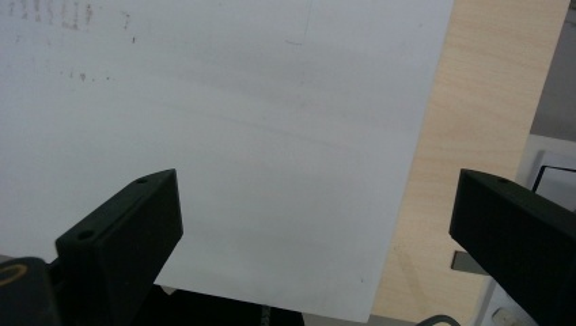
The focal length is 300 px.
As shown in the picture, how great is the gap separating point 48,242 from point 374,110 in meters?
0.365

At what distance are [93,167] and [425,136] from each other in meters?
0.352

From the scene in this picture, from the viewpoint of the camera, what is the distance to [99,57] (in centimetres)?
28.6

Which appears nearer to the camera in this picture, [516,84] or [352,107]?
[352,107]

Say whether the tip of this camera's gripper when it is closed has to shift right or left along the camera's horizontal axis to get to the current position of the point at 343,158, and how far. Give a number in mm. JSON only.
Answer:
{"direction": "right", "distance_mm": 48}

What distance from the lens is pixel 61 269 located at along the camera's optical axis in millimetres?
57

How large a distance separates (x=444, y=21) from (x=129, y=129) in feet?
1.085

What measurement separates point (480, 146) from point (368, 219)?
15.0 centimetres

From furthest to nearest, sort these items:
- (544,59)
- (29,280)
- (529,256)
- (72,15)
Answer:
(544,59) → (72,15) → (529,256) → (29,280)

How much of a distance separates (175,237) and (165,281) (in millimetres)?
271

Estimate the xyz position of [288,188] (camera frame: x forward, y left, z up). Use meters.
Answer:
(0.306, -0.001, -0.026)

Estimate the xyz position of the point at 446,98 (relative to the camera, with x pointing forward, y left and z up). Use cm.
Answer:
(31.7, -17.1, 6.9)

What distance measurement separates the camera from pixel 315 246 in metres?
0.314

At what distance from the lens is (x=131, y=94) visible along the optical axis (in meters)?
0.291

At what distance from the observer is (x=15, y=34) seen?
0.282 m

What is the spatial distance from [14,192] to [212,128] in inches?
8.49

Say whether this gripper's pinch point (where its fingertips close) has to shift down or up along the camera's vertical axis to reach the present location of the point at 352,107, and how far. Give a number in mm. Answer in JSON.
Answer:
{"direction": "up", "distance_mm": 61}

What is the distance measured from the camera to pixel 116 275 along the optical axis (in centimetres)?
6.0

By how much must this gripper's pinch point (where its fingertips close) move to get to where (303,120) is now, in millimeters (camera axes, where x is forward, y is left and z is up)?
(184, -7, 49)

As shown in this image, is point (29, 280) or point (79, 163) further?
point (79, 163)

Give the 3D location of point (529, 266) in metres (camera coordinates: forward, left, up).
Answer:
(0.071, -0.059, -0.025)

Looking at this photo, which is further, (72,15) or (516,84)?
(516,84)

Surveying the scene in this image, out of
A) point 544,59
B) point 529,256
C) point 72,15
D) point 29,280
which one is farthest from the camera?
point 544,59

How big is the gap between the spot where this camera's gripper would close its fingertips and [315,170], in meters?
0.192

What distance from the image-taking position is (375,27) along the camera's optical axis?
11.29 inches

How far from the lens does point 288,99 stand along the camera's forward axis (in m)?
0.294

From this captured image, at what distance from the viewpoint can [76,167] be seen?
0.299 meters
